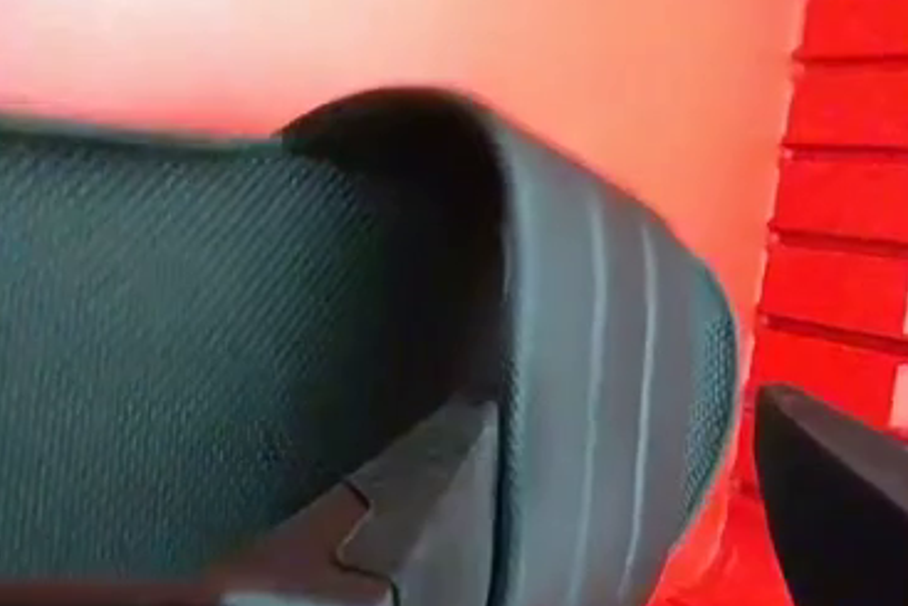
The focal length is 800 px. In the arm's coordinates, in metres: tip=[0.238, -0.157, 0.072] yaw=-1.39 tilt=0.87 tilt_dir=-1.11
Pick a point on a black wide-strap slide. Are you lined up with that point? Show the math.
Black wide-strap slide: pixel (246, 416)
Spot straight below the gripper: (575, 399)
Gap right in the image ≈ -0.027 m
Gap up in the image ≈ -0.004 m
Image right, in the arm's axes = (cos(yaw), sin(yaw)) = (cos(-1.39), sin(-1.39)) = (0.180, -0.984)
Image up, in the arm's axes = (-sin(yaw), cos(yaw)) = (0.984, 0.180)
Move = gap right × image right + gap up × image up = -0.027 × (0.180, -0.984) + (-0.004) × (0.984, 0.180) = (-0.009, 0.026) m
Target = tip + move = (0.238, -0.157) + (-0.009, 0.026) = (0.229, -0.131) m
Length of the move = √((-0.009)² + 0.026²) = 0.028 m
Lined up (within 0.02 m)? 0.028 ≥ 0.02, so no
